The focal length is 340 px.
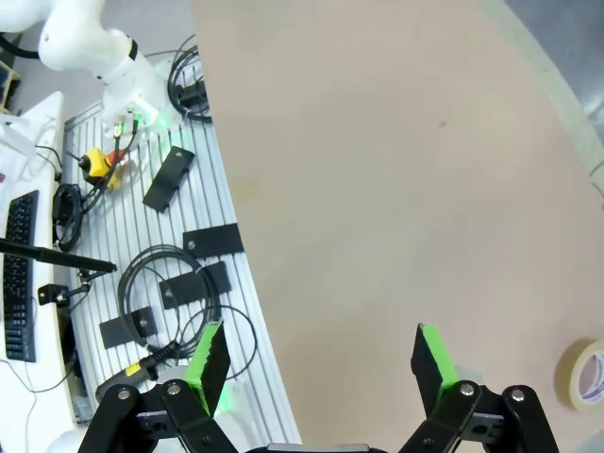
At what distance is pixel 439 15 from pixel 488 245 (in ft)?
1.532

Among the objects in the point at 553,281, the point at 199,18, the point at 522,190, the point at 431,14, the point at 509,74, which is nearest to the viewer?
the point at 553,281

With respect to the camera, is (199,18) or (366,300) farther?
(199,18)

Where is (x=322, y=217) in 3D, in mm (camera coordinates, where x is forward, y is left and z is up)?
(499, -27, 23)

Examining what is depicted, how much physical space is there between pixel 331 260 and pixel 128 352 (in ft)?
1.632

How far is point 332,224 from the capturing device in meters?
0.494

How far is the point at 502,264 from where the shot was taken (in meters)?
0.442

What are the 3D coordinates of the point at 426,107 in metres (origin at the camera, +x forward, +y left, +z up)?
(0.513, -0.201, 0.207)

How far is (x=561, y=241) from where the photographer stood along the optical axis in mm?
432

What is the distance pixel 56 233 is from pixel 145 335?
390 mm

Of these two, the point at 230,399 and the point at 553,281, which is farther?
the point at 230,399

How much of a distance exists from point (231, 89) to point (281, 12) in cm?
21.5

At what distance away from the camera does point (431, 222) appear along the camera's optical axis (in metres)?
0.473

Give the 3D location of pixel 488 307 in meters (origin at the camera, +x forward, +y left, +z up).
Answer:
(0.434, -0.264, -0.105)

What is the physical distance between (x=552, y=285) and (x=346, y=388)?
0.347 m

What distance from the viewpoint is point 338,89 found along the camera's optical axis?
0.543m

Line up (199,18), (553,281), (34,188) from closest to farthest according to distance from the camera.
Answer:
(553,281) < (199,18) < (34,188)

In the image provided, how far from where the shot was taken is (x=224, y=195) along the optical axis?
0.699 metres

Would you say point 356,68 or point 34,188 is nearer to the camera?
point 356,68

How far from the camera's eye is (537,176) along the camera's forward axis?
459 mm

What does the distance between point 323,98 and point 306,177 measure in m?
0.146

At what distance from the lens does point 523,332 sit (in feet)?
1.363

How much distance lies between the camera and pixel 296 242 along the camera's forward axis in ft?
1.630
